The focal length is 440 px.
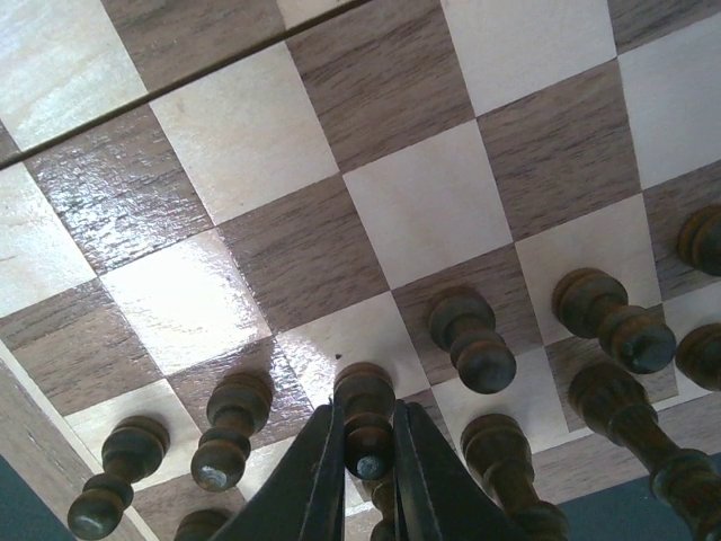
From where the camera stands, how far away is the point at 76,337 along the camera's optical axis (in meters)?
0.106

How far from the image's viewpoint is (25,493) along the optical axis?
4.99 inches

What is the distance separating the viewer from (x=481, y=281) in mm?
105

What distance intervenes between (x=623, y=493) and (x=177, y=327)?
0.547 feet

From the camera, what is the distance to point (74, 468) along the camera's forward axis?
12.0cm

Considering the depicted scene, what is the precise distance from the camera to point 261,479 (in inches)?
4.86

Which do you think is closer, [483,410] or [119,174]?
[119,174]

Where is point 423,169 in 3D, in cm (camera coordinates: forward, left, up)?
(9.5, -1.5, 2.2)

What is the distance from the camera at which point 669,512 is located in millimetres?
165

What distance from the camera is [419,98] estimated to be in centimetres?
9.1

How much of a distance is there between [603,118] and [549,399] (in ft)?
0.233

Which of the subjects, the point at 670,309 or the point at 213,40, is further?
the point at 670,309

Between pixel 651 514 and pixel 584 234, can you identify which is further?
pixel 651 514

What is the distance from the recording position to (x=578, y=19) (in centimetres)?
8.6

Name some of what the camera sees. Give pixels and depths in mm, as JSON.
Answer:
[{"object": "dark pawn", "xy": [363, 395], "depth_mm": 104}]

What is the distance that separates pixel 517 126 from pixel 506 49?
0.051ft

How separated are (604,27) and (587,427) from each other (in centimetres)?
9.9

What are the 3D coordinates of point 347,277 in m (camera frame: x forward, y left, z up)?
(0.103, 0.002, -0.001)
